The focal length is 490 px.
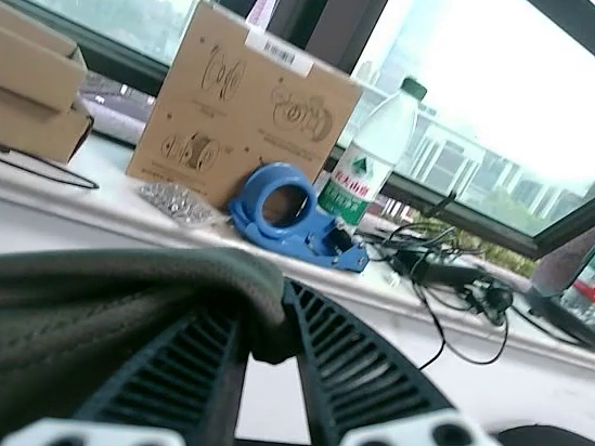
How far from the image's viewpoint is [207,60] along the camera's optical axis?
51.8 cm

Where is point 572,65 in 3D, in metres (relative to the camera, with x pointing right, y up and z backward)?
(0.467, 0.268, -0.832)

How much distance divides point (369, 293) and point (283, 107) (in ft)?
0.774

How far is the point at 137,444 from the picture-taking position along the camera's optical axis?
7.4 centimetres

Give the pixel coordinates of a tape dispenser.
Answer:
(294, 215)

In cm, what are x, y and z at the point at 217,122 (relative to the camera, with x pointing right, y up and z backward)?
(-9.0, 11.2, -54.6)

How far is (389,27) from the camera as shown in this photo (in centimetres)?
73.1

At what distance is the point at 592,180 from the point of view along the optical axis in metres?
0.947

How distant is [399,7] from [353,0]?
14.6 centimetres

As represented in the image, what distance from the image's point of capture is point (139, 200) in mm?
505

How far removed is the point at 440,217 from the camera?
868mm

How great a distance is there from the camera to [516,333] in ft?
2.253

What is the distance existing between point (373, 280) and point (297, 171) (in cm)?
16.3

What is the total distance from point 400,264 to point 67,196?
0.429 metres

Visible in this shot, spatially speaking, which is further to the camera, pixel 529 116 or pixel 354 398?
pixel 529 116

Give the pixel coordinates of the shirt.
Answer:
(83, 309)

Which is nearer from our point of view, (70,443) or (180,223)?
(70,443)

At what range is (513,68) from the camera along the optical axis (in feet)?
2.657

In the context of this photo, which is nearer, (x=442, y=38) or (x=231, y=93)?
(x=231, y=93)
